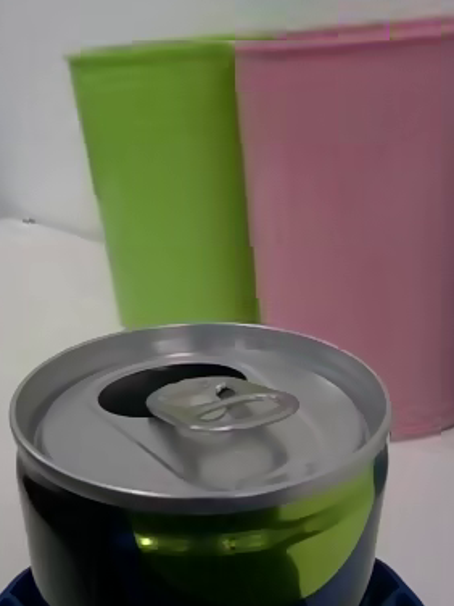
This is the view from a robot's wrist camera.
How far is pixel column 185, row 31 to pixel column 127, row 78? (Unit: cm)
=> About 19.4 cm.
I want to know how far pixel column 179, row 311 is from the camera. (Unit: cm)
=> 47.4 cm from the camera.
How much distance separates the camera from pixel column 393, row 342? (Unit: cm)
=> The camera is 35.1 cm from pixel column 393, row 342.
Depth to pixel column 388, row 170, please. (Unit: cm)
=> Looks like 31.0 cm.
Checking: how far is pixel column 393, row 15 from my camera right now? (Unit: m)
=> Looks like 0.439 m.
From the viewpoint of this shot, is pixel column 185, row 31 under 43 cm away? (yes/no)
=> No.
